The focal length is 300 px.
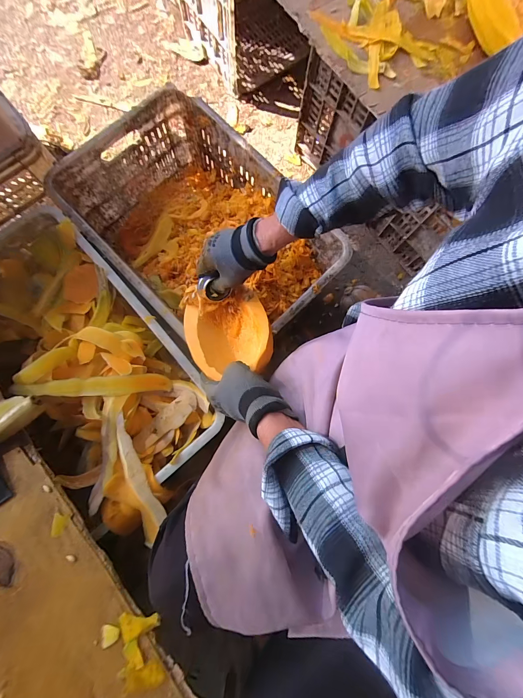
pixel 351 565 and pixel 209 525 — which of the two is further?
pixel 209 525

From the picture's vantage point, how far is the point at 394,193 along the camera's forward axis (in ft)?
1.049

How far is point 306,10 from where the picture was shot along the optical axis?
535 mm

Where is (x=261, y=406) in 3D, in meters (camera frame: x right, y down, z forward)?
(0.000, 0.066, 0.348)

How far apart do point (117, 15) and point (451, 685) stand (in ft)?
4.913

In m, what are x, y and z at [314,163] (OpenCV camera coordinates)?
(0.145, -0.504, 0.824)

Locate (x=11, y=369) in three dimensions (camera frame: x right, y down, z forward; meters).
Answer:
(-0.490, 0.041, 0.593)

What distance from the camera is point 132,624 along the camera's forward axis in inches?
14.82

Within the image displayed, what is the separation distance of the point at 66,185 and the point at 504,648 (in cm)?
81.2

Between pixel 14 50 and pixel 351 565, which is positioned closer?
pixel 351 565

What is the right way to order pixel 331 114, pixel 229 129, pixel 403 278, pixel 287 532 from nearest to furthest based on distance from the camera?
1. pixel 287 532
2. pixel 229 129
3. pixel 331 114
4. pixel 403 278

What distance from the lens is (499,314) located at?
5.37 inches

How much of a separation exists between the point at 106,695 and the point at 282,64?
140.7 centimetres

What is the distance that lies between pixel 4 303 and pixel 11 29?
965 millimetres

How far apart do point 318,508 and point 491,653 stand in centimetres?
14.4

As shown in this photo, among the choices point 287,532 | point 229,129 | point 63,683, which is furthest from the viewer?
point 229,129

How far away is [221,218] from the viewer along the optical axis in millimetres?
645

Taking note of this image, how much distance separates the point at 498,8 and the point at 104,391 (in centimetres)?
88.7

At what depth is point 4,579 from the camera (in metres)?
0.384

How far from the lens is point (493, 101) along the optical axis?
197 millimetres

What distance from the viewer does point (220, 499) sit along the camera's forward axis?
1.096 feet

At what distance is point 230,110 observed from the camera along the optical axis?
0.876m

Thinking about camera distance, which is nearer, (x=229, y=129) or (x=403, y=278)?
(x=229, y=129)
